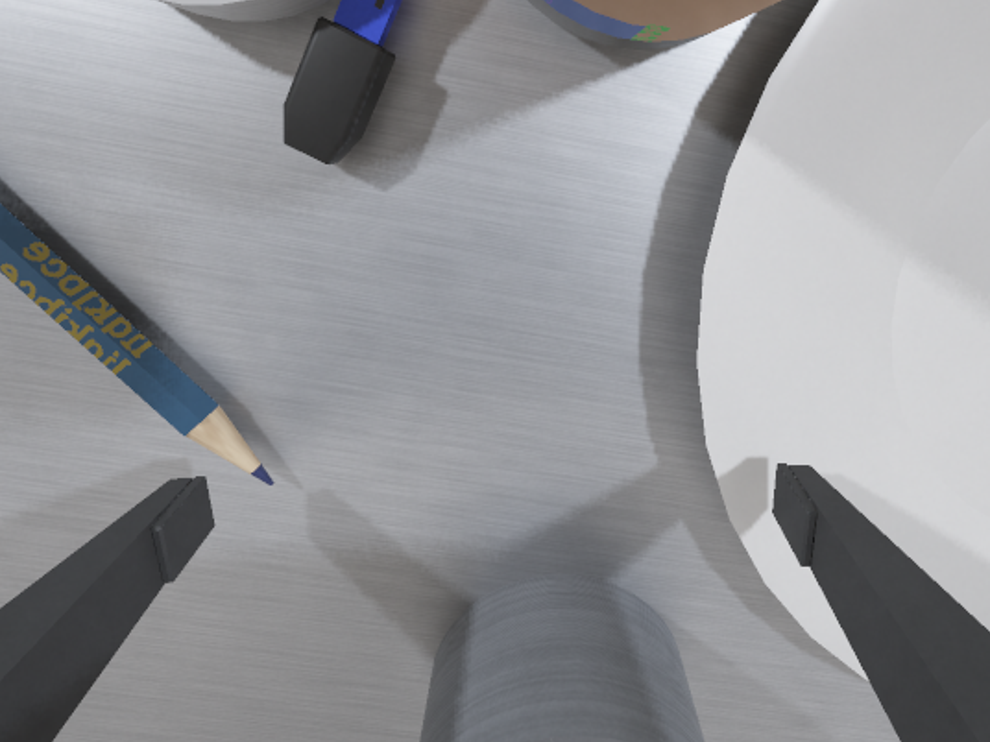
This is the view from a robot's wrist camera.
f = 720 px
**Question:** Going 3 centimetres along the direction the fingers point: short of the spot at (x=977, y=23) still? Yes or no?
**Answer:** no

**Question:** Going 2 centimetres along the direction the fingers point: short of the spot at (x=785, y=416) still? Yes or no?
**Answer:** no

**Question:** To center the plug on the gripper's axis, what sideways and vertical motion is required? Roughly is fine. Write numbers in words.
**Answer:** left two centimetres; up eight centimetres

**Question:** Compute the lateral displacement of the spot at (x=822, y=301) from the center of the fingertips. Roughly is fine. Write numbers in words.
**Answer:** right six centimetres

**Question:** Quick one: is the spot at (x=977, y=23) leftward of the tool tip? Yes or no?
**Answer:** no

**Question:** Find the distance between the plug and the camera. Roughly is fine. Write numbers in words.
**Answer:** twelve centimetres

